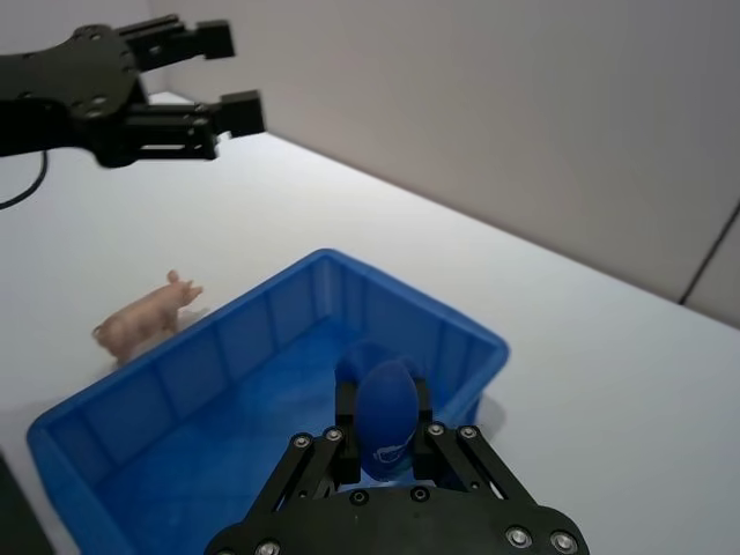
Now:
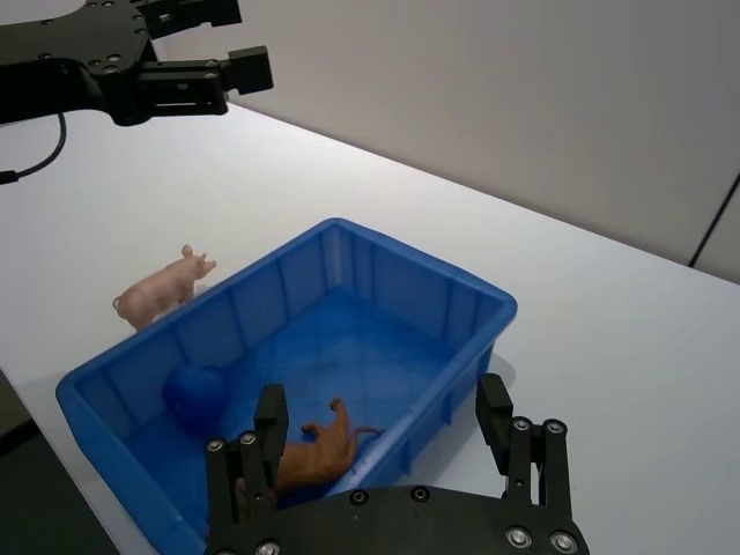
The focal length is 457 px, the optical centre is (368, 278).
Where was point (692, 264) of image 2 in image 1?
[682, 301]
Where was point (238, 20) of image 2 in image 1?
[232, 54]
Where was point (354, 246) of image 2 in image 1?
[345, 278]
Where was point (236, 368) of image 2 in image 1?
[219, 403]
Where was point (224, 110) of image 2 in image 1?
[214, 155]
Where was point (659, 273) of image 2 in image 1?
[650, 310]
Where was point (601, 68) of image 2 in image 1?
[597, 105]
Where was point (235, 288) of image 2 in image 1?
[221, 322]
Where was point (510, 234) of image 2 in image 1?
[502, 264]
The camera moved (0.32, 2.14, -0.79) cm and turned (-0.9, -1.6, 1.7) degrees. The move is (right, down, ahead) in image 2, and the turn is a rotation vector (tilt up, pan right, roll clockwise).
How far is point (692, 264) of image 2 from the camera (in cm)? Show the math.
In image 1: (682, 301)
Lens distortion: small
With the camera's turn undone = (682, 301) rotated by (0.9, 1.6, -1.7) degrees = (701, 285)
Shift in y = 285 - 264 = 21 px
Pixels from centre = 285 - 278 = 7 px
Depth = (focal length * move down - pixels from centre * move ahead) / shift = (457 * 2.14 - 7 * (-0.79)) / 21 = (977.98 - (-5.53)) / 21 = 983.51 / 21 = 46.8 cm
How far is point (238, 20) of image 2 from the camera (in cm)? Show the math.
In image 1: (232, 54)
Lens distortion: small
With the camera's turn undone = (232, 54) rotated by (0.9, 1.6, -1.7) degrees = (238, 51)
Shift in y = 51 - 20 = 31 px
Pixels from centre = 51 - 278 = -227 px
Depth = (focal length * move down - pixels from centre * move ahead) / shift = (457 * 2.14 - (-227) * (-0.79)) / 31 = (977.98 - 179.33) / 31 = 798.65 / 31 = 25.8 cm
